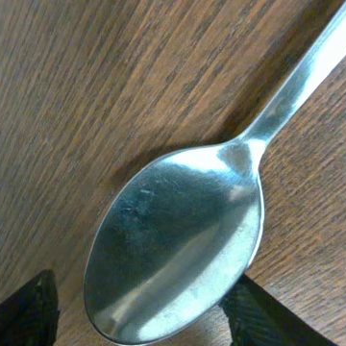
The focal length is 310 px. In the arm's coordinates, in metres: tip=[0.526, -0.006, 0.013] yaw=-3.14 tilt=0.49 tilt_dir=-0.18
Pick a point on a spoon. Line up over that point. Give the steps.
Spoon: at (177, 244)
Going straight down, the gripper lands at: (138, 286)
Offset right in the picture ≈ 0.010 m
Offset up in the picture ≈ 0.017 m
Picture right, in the arm's axes = (cos(yaw), sin(yaw)) = (cos(-3.14), sin(-3.14)) = (-1.000, -0.002)
Picture up, in the arm's axes = (-sin(yaw), cos(yaw)) = (0.002, -1.000)
Move = offset right × picture right + offset up × picture up = 0.010 × (-1.000, -0.002) + 0.017 × (0.002, -1.000) = (-0.010, -0.017) m
New position = tip + move = (0.526, -0.006) + (-0.010, -0.017) = (0.516, -0.023) m
Distance to move = √((-0.010)² + (-0.017)²) = 0.01972 m
Already lined up (within 0.02 m)? 0.01972 < 0.02, so yes
